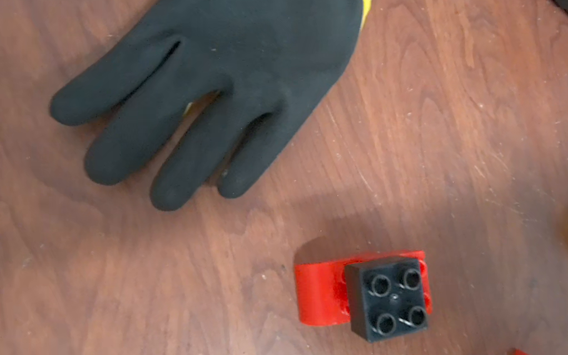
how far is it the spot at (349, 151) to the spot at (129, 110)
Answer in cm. My estimate is 12.6 centimeters.
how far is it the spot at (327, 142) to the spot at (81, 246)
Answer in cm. My estimate is 14.4 centimeters.
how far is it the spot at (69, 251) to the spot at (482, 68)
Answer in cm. My estimate is 28.4 centimeters.
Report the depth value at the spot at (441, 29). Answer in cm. Estimated at 26.1 centimeters.
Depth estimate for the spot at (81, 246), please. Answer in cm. The camera is 19.4 centimeters from the spot at (81, 246).
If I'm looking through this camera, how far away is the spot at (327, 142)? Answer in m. Somewhere near 0.231 meters.
